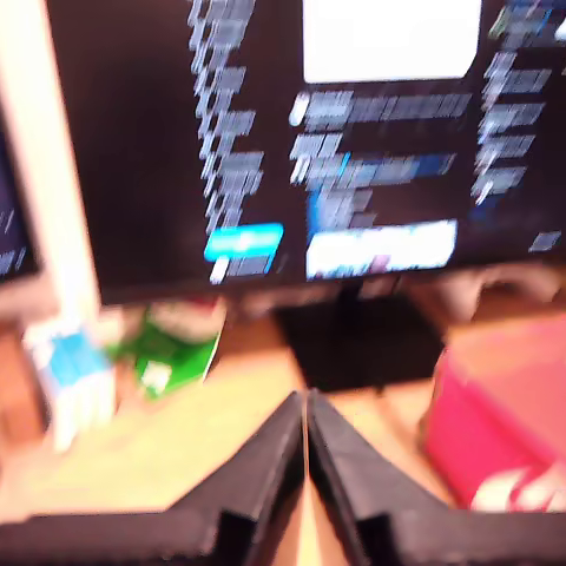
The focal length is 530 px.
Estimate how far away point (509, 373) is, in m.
0.410
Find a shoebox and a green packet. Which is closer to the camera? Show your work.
Shoebox: pixel (539, 423), depth ≈ 36.5 cm
Green packet: pixel (169, 362), depth ≈ 57.2 cm
Depths: 36.5 < 57.2
Closer: shoebox
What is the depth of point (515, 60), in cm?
46.9
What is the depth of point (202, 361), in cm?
57.6
